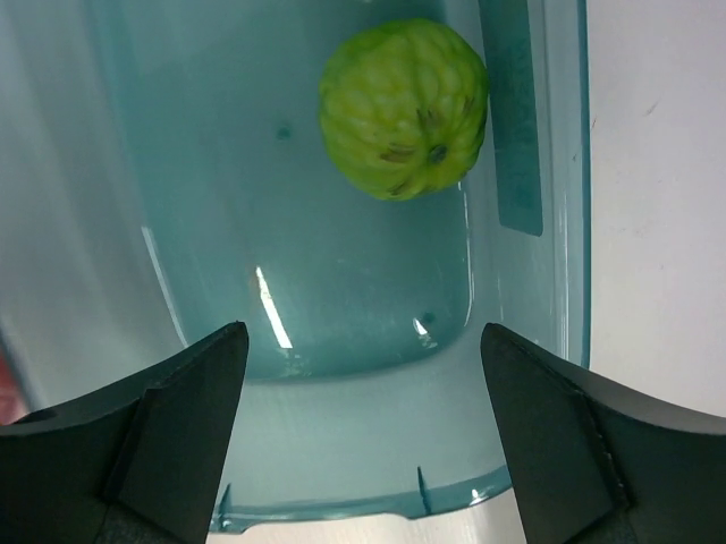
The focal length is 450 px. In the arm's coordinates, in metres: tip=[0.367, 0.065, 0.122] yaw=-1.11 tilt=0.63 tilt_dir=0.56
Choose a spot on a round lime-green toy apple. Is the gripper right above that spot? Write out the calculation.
Round lime-green toy apple: at (404, 87)
Where the gripper would land: (378, 262)
Offset right in the image ≈ 0.014 m
Offset up in the image ≈ 0.084 m
Image right, in the arm's axes = (cos(yaw), sin(yaw)) = (cos(-1.11), sin(-1.11)) = (0.445, -0.896)
Image up, in the arm's axes = (-sin(yaw), cos(yaw)) = (0.896, 0.445)
Move = offset right × image right + offset up × image up = 0.014 × (0.445, -0.896) + 0.084 × (0.896, 0.445) = (0.081, 0.025) m
New position = tip + move = (0.367, 0.065) + (0.081, 0.025) = (0.448, 0.090) m
Length of the move = √(0.081² + 0.025²) = 0.085 m
Lined up (within 0.02 m)? 0.085 ≥ 0.02, so no
